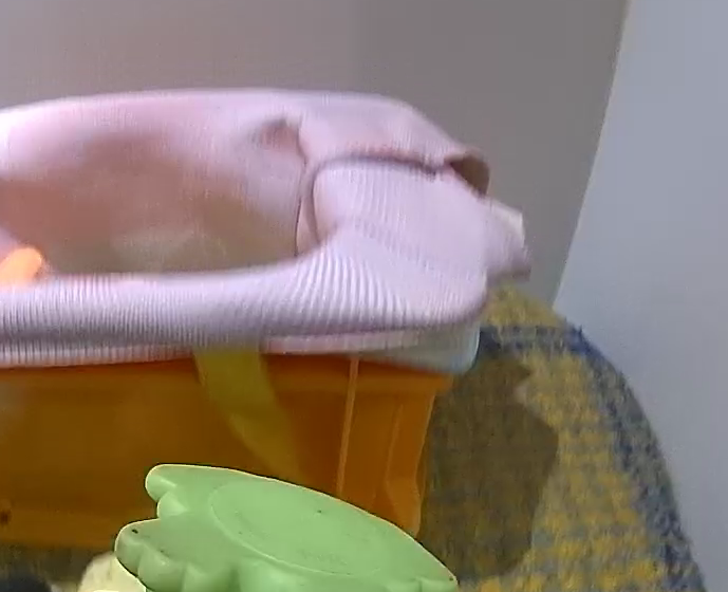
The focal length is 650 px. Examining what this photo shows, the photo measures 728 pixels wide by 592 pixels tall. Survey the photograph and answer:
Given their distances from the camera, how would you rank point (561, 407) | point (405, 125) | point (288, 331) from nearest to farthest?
point (288, 331)
point (405, 125)
point (561, 407)

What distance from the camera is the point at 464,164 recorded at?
29.3 centimetres

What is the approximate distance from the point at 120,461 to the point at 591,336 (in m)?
0.37

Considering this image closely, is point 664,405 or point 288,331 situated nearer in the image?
point 288,331

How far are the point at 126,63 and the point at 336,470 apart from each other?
314mm

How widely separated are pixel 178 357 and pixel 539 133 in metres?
0.36

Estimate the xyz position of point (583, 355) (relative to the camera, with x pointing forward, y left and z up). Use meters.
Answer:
(0.416, -0.146, -0.034)

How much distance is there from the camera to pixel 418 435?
0.885 feet

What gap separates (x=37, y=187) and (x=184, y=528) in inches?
11.05

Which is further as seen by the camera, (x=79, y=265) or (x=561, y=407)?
(x=561, y=407)

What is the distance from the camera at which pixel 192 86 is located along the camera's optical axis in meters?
0.42

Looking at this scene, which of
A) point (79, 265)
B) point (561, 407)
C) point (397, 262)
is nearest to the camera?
point (397, 262)

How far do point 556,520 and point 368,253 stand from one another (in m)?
0.17

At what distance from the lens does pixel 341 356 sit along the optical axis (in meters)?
0.20

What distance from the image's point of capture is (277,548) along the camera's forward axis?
0.09 metres

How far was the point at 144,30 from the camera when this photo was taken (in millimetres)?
391

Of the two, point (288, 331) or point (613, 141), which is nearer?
point (288, 331)

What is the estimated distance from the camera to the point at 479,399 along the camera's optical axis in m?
0.37

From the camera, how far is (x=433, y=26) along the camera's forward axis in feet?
1.37

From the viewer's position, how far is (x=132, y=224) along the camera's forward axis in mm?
343

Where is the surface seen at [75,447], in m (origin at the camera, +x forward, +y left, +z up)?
(0.234, 0.113, -0.057)

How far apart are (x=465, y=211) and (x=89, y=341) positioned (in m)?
0.14

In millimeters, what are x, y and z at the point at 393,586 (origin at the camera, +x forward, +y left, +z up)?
(94, -5, -44)
